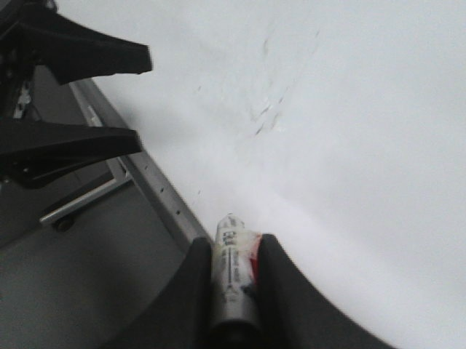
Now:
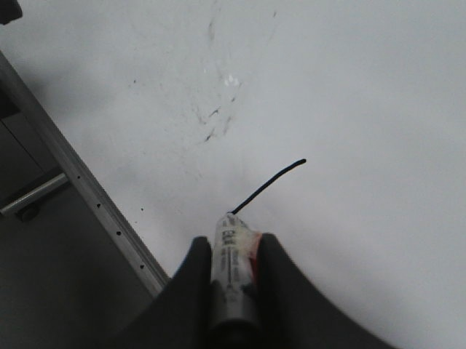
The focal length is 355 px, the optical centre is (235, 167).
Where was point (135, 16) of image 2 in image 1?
[202, 37]
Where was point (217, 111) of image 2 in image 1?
[266, 110]
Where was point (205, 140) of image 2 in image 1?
[256, 134]
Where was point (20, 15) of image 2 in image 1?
moved
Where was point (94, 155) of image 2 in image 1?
[159, 149]
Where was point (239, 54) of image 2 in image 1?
[288, 66]
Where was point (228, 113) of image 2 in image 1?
[277, 112]
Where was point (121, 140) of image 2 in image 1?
[184, 136]
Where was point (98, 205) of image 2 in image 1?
[160, 189]
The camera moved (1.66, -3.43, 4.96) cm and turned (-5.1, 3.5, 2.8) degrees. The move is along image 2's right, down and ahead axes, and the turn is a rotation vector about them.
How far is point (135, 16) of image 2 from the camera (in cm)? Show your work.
In image 1: (202, 37)
Lens distortion: small
Corrected for the turn = (202, 37) rotated by (5.1, -3.5, -2.8) degrees = (171, 1)
Disparity in x = 171 - 135 = 36 px
Pixels from centre = 171 - 235 = -64 px
Depth = (focal length · move right - pixels from centre · move ahead) / disparity = (355 · 1.66 - (-64) · 4.96) / 36 = (589.3 - (-317.44)) / 36 = 906.74 / 36 = 25.2 cm
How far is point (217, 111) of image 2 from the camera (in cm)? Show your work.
In image 1: (266, 110)
Lens distortion: small
Corrected for the turn = (266, 110) rotated by (5.1, -3.5, -2.8) degrees = (241, 76)
Disparity in y = 76 - 111 = -35 px
Pixels from centre = 76 - 167 = -91 px
Depth = (focal length · move down - pixels from centre · move ahead) / disparity = (355 · (-3.43) - (-91) · 4.96) / (-35) = (-1217.65 - (-451.36)) / (-35) = -766.29 / (-35) = 21.9 cm
